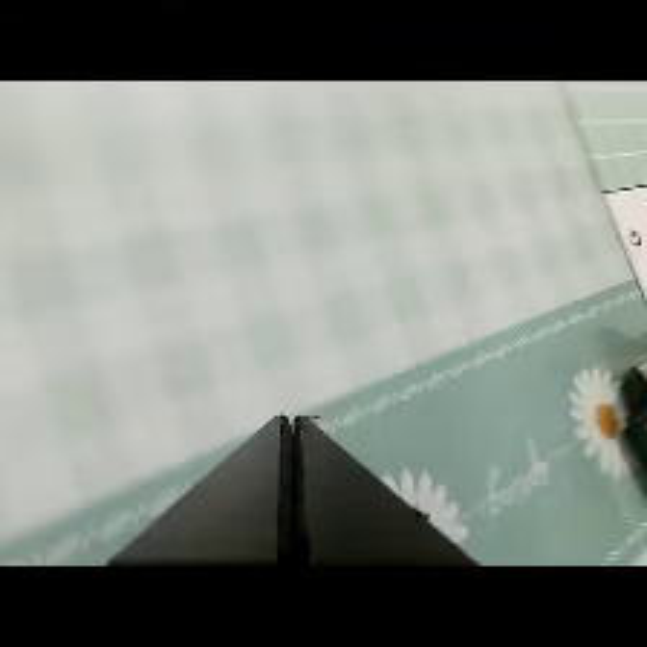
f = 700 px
direct distance the surface at (388, 327)–the surface at (535, 255):
9.2 inches
the surface at (550, 376) / the surface at (186, 411) distance:
15.4 inches
point-to-point distance the surface at (194, 238)–the surface at (41, 137):
4.9 inches
the surface at (388, 327)/the surface at (550, 376) closer to camera:
The surface at (388, 327)
depth at the surface at (194, 238):
20.3 inches
